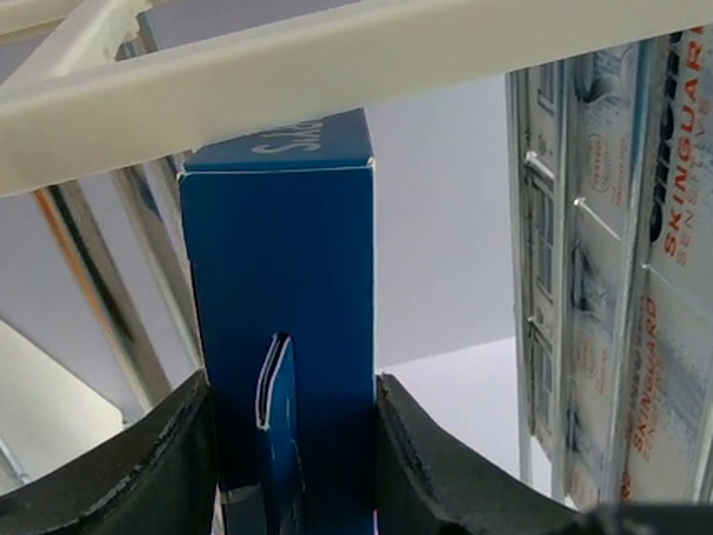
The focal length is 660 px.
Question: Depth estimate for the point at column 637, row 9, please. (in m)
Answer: That's 0.128m.

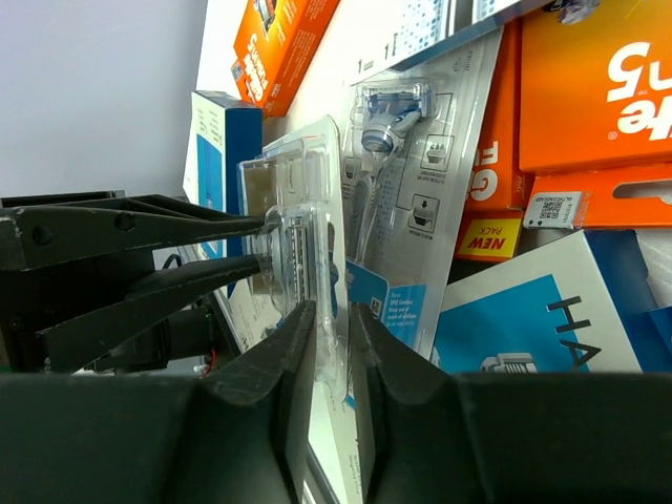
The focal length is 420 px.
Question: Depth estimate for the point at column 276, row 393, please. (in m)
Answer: That's 0.064m.

